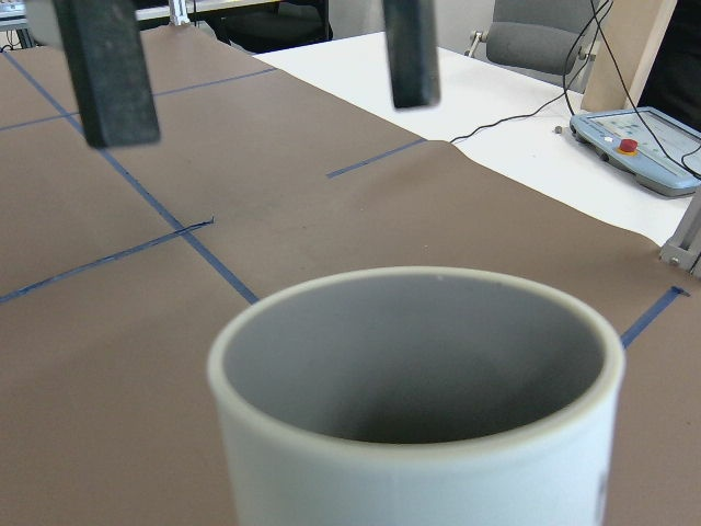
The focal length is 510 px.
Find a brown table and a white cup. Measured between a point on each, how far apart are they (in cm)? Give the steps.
Brown table: at (119, 361), depth ~ 42.1 cm
White cup: at (416, 461), depth ~ 7.8 cm
Difference across the image ~ 20.9 cm
Depth difference = 42.1 - 7.8 = 34.3 cm
Straight-line distance = sqrt(difference across the image**2 + depth difference**2) = sqrt(20.9**2 + 34.3**2) = 40.2 cm
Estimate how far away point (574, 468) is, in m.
0.093
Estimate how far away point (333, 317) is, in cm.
12.8
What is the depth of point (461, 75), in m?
1.341
